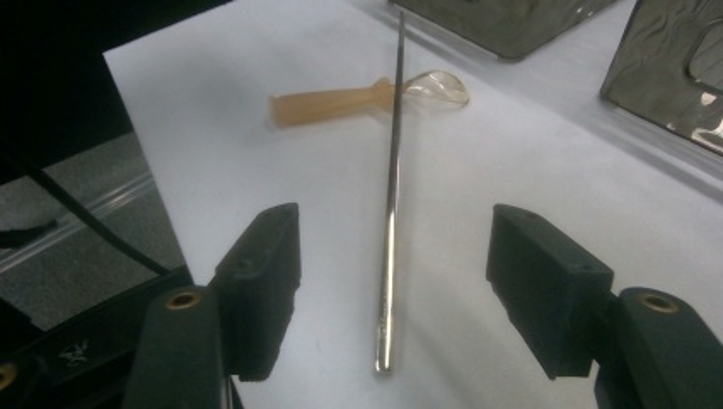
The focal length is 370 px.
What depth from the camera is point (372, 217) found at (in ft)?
0.633

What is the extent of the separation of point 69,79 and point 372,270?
1.265 metres

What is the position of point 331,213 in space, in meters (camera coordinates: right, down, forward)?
(-0.016, 0.005, 0.199)

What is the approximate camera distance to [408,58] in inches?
10.73

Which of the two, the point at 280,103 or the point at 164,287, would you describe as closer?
the point at 280,103

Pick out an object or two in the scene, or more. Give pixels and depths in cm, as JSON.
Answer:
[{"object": "metal chopstick", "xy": [391, 212], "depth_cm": 19.2}, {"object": "translucent amber spoon", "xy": [341, 101], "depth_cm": 23.8}]

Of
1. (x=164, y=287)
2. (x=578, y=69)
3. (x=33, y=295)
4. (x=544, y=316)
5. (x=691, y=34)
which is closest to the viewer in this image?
(x=544, y=316)

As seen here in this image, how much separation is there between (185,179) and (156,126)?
0.069 metres

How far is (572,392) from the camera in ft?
0.435

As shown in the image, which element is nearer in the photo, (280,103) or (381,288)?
(381,288)

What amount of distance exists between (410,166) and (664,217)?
12.1cm

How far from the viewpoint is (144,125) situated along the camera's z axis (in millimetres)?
274

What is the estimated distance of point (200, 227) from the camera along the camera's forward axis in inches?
8.18

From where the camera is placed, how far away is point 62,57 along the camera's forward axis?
99.8cm

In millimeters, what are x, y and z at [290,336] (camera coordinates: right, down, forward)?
(-31, 58, 162)

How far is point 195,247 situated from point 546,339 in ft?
0.582

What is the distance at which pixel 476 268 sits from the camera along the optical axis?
0.167m

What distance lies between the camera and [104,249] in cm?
108.7
